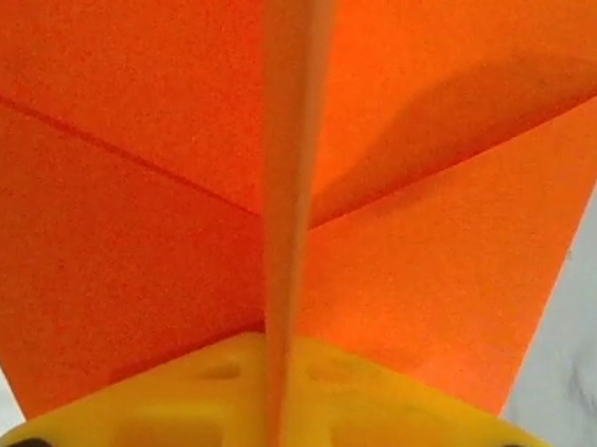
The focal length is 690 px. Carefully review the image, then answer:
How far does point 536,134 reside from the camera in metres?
0.09

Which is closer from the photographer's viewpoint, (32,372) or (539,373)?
(32,372)

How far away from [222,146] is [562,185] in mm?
48

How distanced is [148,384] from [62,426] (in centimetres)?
1.1

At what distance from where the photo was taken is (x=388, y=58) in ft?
0.29

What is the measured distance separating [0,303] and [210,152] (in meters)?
0.04

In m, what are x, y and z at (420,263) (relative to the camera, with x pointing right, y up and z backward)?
(0.016, -0.005, -0.094)

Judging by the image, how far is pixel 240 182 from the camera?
8.9 centimetres

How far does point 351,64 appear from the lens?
8.6 cm

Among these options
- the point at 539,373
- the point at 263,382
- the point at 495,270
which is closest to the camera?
the point at 263,382

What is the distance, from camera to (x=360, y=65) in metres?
0.09

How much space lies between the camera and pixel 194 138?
87 millimetres

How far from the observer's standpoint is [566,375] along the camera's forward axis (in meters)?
0.17

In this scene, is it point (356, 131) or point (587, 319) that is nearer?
point (356, 131)

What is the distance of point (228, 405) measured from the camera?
0.237 feet

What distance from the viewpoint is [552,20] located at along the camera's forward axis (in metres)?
0.09

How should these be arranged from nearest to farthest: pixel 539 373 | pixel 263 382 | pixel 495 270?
1. pixel 263 382
2. pixel 495 270
3. pixel 539 373

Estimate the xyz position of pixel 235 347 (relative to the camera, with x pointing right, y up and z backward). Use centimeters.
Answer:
(-0.8, -1.5, -8.6)

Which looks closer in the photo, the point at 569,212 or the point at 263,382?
the point at 263,382

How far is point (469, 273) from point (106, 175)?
0.167 ft

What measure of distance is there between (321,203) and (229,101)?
0.057ft

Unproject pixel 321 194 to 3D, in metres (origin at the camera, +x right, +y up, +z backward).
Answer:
(0.003, 0.004, -0.088)
